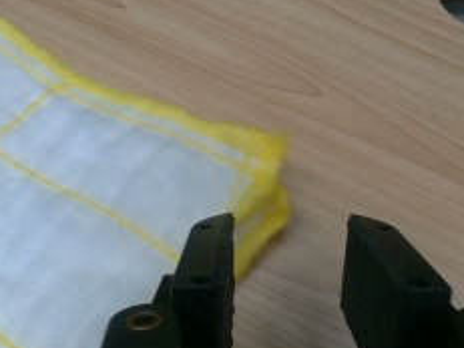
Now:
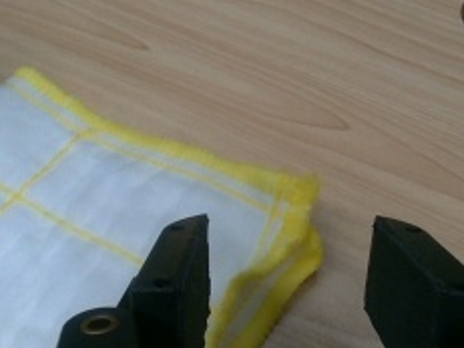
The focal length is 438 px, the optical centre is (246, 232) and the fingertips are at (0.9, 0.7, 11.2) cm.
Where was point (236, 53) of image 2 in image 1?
[213, 16]
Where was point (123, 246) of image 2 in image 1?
[94, 198]
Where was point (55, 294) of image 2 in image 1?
[25, 242]
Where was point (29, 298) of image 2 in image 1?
out of view
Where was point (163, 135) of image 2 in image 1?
[137, 93]
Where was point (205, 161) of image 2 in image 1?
[179, 119]
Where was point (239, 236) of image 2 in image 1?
[209, 190]
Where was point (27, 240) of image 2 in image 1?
out of view
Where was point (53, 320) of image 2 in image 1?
[23, 268]
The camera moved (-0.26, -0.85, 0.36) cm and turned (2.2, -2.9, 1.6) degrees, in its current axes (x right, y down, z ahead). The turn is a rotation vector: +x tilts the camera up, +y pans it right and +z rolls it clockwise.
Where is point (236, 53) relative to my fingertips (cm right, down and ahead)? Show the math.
Match in image 1: (213, 16)
Lens distortion: small
Without the rotation = (213, 16) rotated by (-2.2, 2.9, -1.6) degrees = (230, 38)
Shift in y = 38 − 53 = -15 px
Pixels from centre = 38 − 232 = -194 px
Depth = (focal length × move down − pixels from centre × move ahead) / shift = (438 × (-0.85) − (-194) × 0.36) / (-15) = (-372.3 − (-69.84)) / (-15) = -302.46 / (-15) = 20.2 cm
Right of the camera = (x − centre x) × depth / focal length = (236 − 246) × 20.2 / 438 = -0.5 cm
Down from the camera = (y − centre y) × depth / focal length = (53 − 232) × 20.2 / 438 = -8.3 cm
Offset = (right, down, depth) − fingertips = (-0.5, -8.3, 20.2) − (0.9, 0.7, 11.2) = (-1.4, -9.0, 9.0) cm
Between the fingers? no
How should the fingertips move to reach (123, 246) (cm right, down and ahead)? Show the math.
Match in image 1: (94, 198)
Lens distortion: small
Without the rotation = (94, 198) rotated by (-2.2, 2.9, -1.6) degrees = (118, 219)
Shift in y = 219 − 246 = -27 px
Pixels from centre = 219 − 232 = -13 px
Depth = (focal length × move down − pixels from centre × move ahead) / shift = (438 × (-0.85) − (-13) × 0.36) / (-27) = (-372.3 − (-4.68)) / (-27) = -367.62 / (-27) = 13.6 cm
Right of the camera = (x − centre x) × depth / focal length = (123 − 246) × 13.6 / 438 = -3.8 cm
Down from the camera = (y − centre y) × depth / focal length = (246 − 232) × 13.6 / 438 = 0.4 cm
Offset = (right, down, depth) − fingertips = (-3.8, 0.4, 13.6) − (0.9, 0.7, 11.2) = (-4.7, -0.3, 2.4) cm
Between the fingers? no
